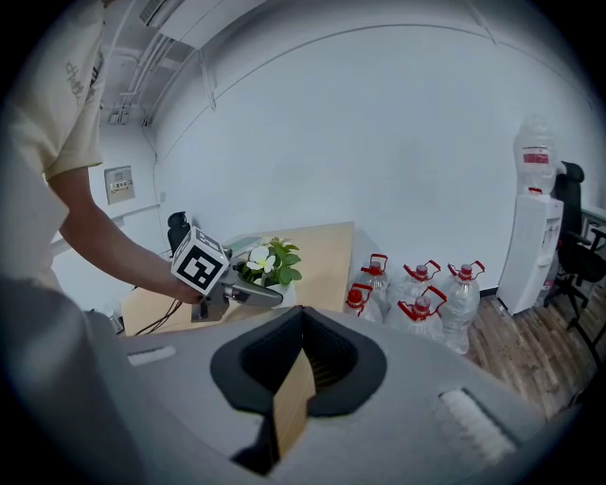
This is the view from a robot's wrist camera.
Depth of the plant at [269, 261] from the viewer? 9.7 in
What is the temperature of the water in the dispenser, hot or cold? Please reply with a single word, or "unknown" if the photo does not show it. Unknown
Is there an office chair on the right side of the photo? Yes, a black office chair stands on the right side.
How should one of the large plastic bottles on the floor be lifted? By its red handle, keeping it upright.
